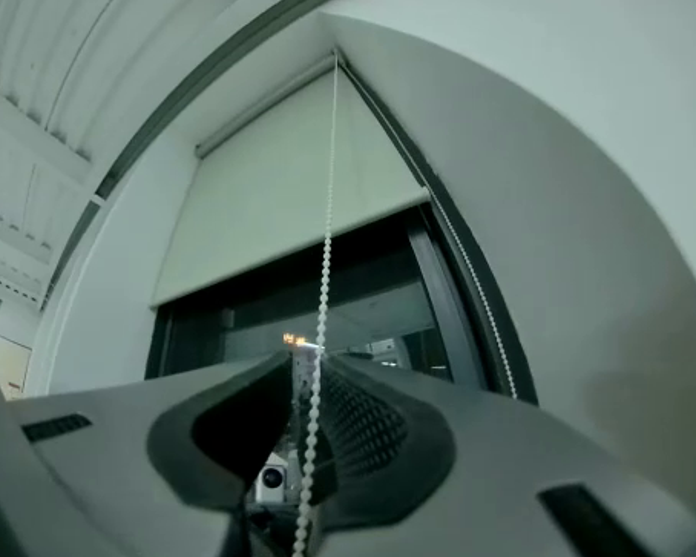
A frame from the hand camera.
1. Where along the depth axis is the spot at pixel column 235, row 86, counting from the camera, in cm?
62.9 cm
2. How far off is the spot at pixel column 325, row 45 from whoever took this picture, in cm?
56.2 cm
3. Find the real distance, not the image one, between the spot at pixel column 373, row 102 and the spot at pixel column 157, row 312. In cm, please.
82.1 cm
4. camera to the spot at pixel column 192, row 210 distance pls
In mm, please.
634 mm
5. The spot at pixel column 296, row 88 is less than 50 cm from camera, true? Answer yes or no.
no
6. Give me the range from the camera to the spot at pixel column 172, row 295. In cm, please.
50.2 cm
